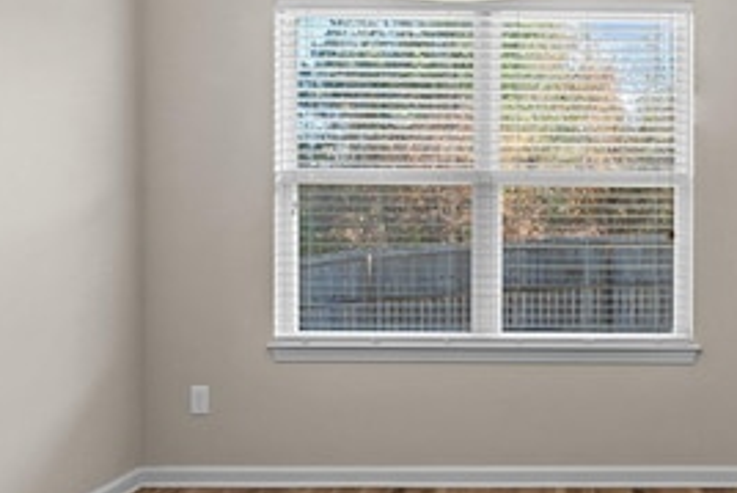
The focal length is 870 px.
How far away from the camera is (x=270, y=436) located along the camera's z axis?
3999mm

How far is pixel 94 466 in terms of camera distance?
12.3 ft

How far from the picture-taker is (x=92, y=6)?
3735 millimetres

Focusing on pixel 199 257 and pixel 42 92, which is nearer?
pixel 42 92

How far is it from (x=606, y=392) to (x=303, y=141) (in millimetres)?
1732

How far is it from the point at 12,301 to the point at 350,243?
1.34m

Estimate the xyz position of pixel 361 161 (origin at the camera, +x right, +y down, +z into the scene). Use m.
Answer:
(-0.01, -0.37, 3.96)

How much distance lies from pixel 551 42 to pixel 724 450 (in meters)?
1.95

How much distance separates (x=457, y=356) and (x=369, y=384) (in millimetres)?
406

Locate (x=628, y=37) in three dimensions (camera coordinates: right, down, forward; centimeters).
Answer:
(115, -92, 373)

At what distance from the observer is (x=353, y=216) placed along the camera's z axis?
398cm

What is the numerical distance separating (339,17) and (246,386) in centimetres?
167

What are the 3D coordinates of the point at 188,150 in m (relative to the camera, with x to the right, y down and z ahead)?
(-0.75, -0.41, 4.07)

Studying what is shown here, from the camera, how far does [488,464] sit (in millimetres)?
3794

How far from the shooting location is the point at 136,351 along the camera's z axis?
405 centimetres

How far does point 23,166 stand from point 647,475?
269 centimetres

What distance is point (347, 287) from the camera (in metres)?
3.99

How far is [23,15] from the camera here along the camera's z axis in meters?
3.29

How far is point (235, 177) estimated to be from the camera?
403 cm
